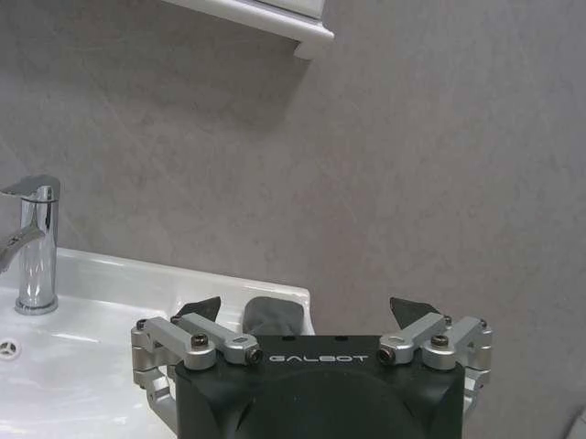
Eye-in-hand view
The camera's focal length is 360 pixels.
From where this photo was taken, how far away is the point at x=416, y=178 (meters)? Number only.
0.594
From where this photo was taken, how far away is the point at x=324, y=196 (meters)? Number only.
0.588
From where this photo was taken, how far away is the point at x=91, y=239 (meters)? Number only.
0.552
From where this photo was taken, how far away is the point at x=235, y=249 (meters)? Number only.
0.593
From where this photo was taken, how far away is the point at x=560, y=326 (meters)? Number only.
0.703
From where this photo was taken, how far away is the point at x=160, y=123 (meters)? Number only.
0.524
